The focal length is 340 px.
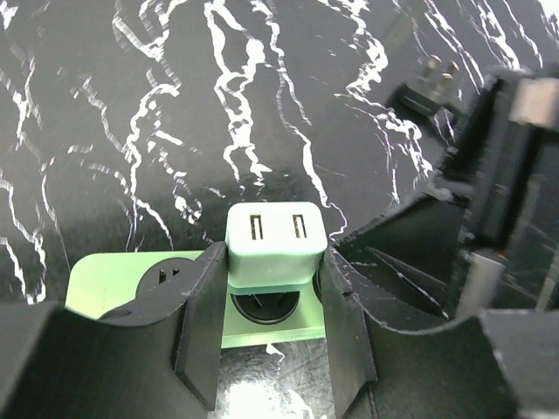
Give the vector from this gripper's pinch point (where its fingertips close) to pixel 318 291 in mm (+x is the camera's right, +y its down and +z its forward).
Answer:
(21, 22, 28)

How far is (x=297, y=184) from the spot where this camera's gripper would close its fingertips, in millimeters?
96

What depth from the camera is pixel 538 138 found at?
8.5 centimetres

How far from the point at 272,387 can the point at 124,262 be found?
110mm

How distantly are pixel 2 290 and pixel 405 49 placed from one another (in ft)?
1.109

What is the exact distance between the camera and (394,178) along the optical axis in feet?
0.848

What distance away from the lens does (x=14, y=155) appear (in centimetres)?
19.5

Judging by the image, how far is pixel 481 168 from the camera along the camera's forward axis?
0.097m

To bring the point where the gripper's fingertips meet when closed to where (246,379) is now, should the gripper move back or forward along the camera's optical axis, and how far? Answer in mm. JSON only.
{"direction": "forward", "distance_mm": 47}

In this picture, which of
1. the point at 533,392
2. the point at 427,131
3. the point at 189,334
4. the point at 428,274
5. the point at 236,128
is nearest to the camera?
the point at 533,392

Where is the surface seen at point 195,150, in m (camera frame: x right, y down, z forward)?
(-0.056, -0.041, 0.224)

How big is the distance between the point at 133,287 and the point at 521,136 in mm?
165

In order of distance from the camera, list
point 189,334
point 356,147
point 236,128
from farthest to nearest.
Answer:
1. point 356,147
2. point 236,128
3. point 189,334

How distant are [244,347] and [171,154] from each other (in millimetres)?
129

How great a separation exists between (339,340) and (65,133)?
0.658 feet

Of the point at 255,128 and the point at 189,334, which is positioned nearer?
the point at 189,334

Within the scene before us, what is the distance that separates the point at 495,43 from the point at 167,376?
0.406 m

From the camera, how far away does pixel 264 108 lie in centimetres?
24.5

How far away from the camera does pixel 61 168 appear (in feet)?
0.655

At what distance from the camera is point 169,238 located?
20.5 centimetres

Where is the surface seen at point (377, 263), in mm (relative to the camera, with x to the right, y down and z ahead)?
(43, 23, 152)

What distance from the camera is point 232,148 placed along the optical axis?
231 millimetres

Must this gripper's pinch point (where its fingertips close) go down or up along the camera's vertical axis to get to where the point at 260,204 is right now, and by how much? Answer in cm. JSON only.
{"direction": "up", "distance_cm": 2.3}

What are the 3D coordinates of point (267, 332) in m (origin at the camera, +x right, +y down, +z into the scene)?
(-0.007, 0.060, 0.170)

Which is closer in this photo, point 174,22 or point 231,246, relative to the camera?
point 231,246

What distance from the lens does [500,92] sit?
0.095m

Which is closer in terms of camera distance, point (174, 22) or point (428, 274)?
point (428, 274)
